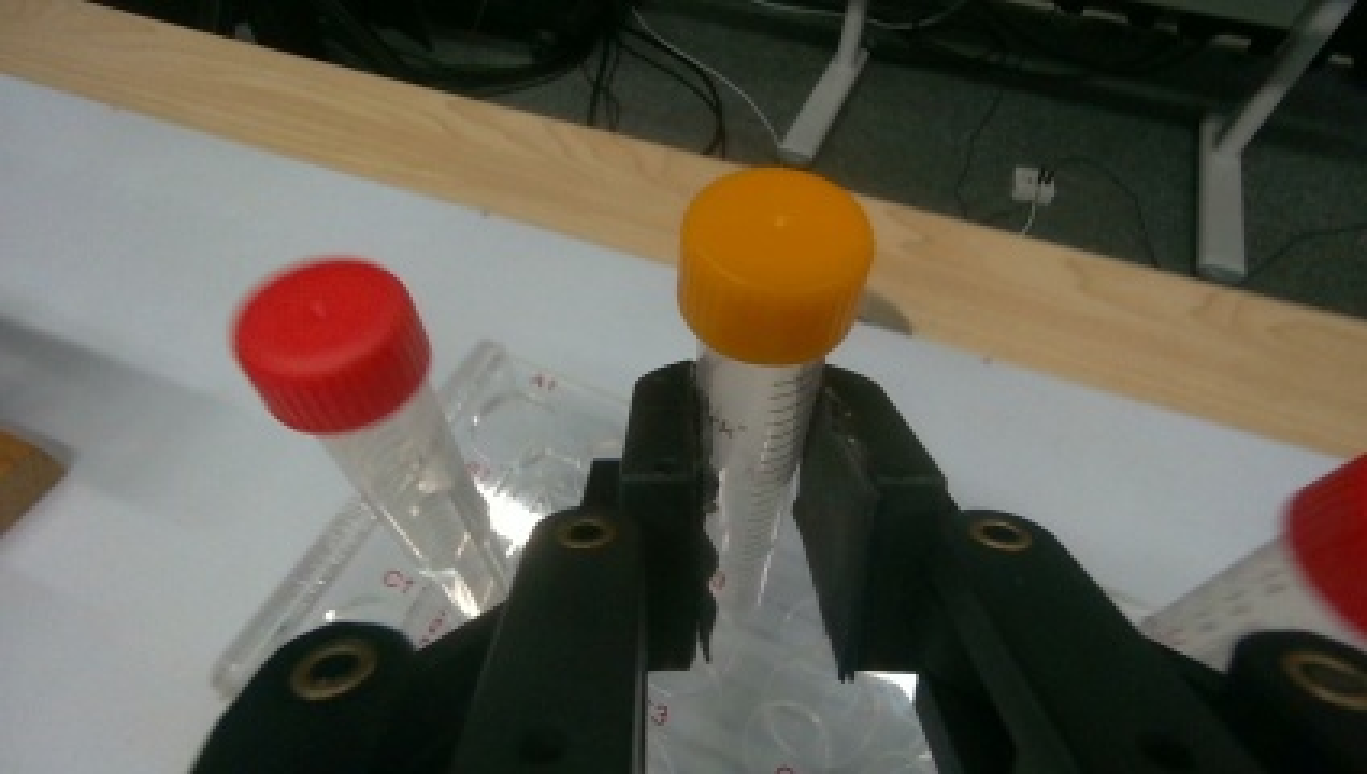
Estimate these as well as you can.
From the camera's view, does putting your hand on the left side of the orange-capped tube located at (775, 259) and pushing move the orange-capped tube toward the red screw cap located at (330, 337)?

no

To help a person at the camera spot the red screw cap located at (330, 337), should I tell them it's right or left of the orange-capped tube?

left

